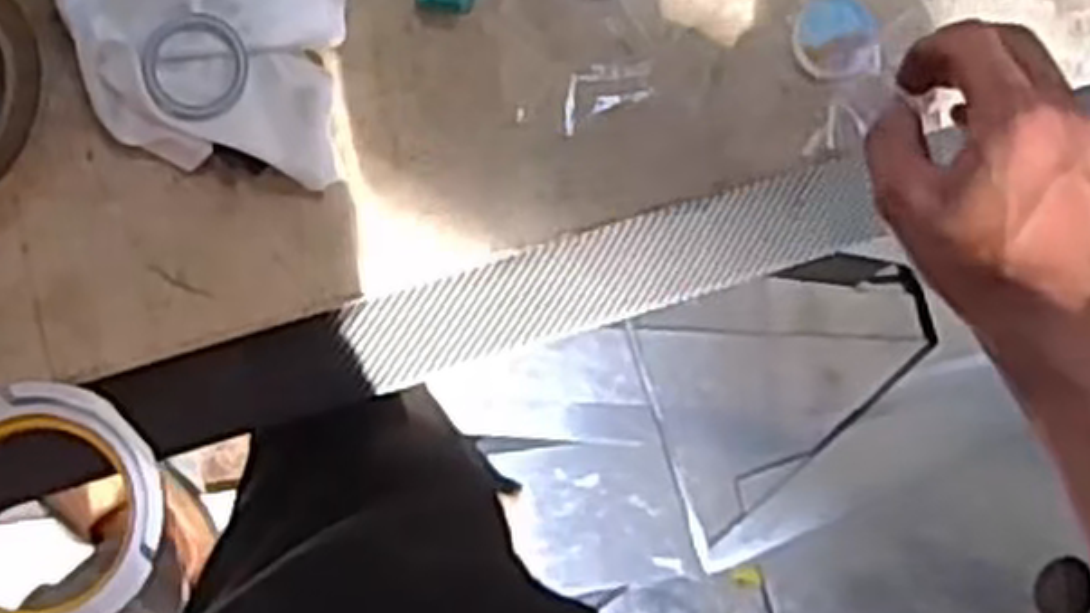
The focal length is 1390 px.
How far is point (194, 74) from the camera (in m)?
0.543
